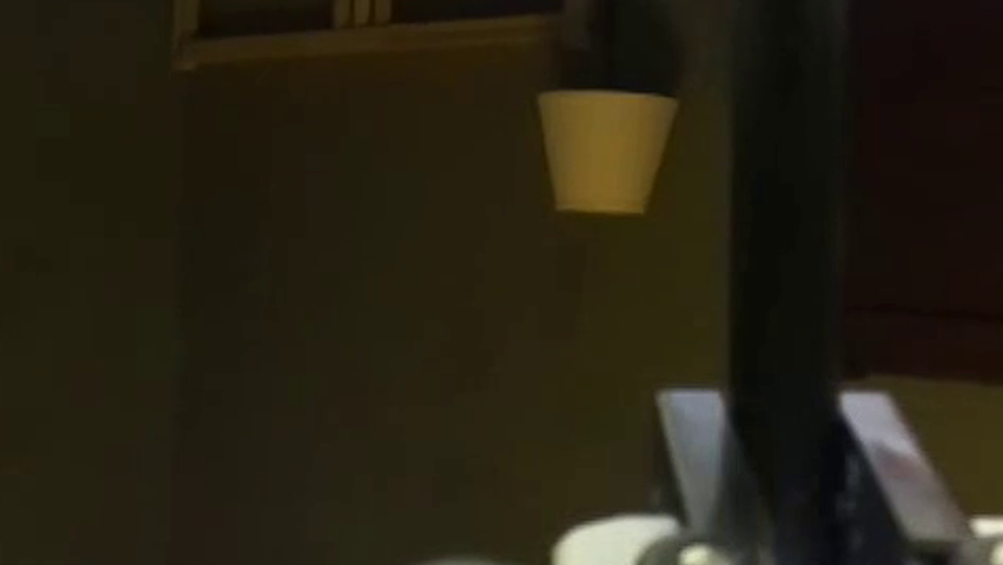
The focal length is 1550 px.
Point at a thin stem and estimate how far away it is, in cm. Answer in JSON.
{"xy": [789, 91], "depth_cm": 15.6}
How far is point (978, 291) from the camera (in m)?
2.082
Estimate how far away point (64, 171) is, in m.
3.090
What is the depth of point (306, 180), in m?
3.058
